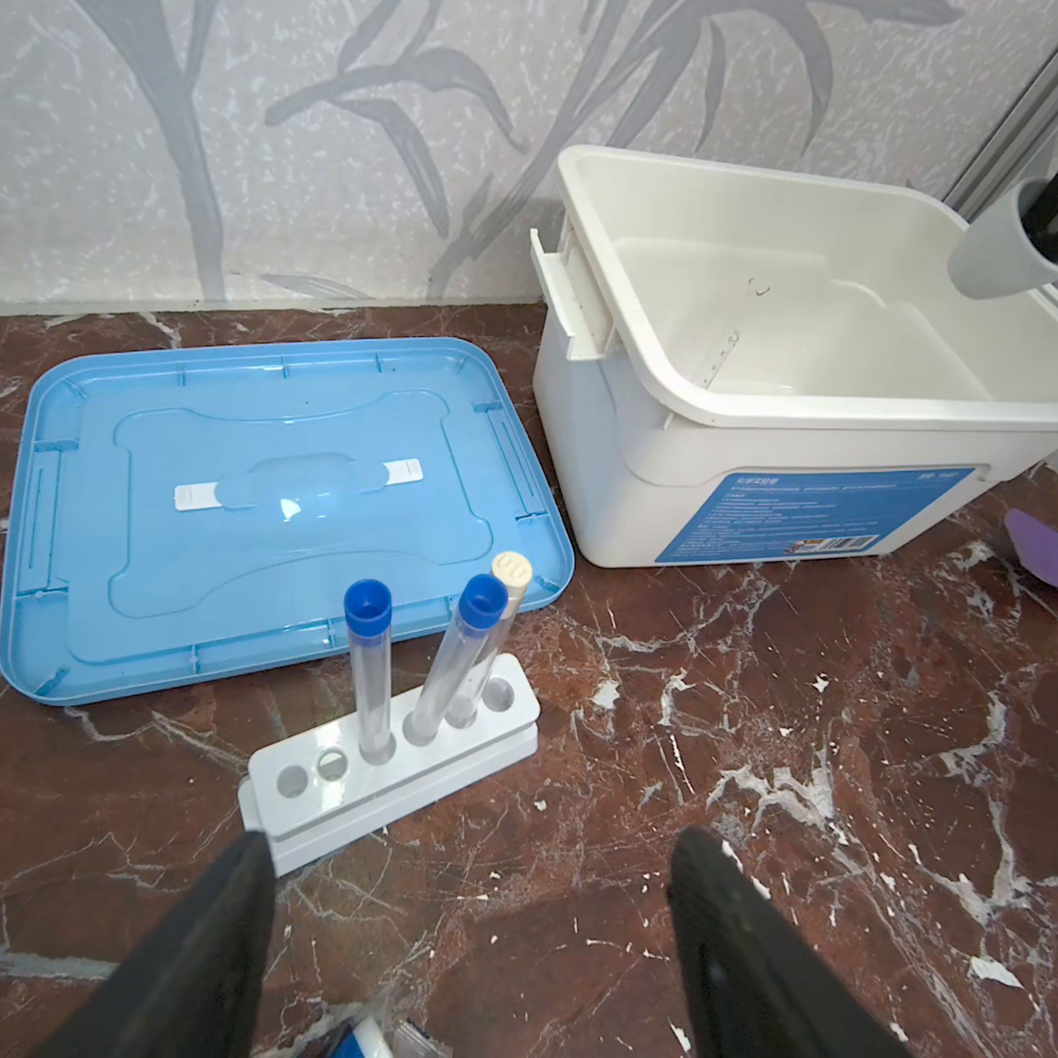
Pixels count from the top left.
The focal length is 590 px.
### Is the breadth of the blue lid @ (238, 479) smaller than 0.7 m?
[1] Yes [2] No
1

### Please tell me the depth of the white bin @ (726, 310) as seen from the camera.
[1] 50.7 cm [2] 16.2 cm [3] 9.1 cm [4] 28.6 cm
1

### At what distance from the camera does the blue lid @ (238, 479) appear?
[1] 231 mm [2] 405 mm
2

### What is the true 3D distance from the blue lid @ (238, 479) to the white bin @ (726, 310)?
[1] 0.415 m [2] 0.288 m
1

